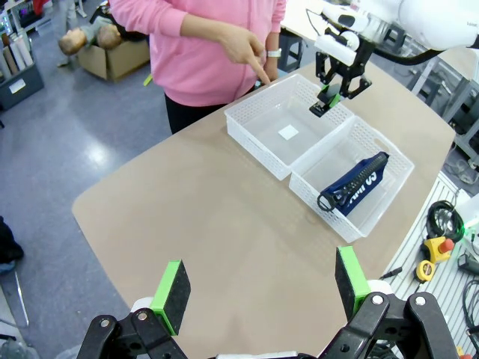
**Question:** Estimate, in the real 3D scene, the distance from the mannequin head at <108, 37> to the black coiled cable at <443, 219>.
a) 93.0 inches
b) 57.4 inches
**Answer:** a) 93.0 inches

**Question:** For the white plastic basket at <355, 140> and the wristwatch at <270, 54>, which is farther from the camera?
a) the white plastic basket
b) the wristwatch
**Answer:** b) the wristwatch

